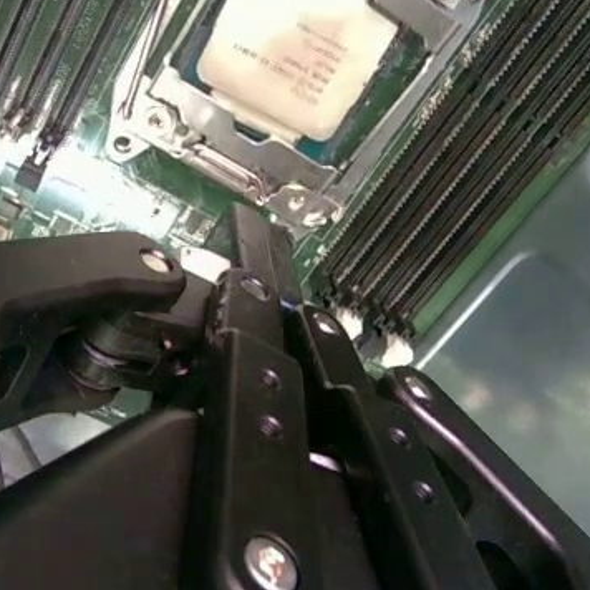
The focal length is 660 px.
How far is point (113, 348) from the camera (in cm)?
11.0
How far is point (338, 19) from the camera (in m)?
0.169
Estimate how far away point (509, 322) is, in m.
0.194
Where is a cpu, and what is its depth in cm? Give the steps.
Pixel: (297, 43)
Edges: (224, 4), (367, 84)
Size in pixels = √((367 − 224)² + (84 − 4)²) = 164 px
Actual size ≈ 4.4 cm
Distance from the camera = focal length × actual size / size in pixels = 660 × 4.4 / 164 = 17.7 cm
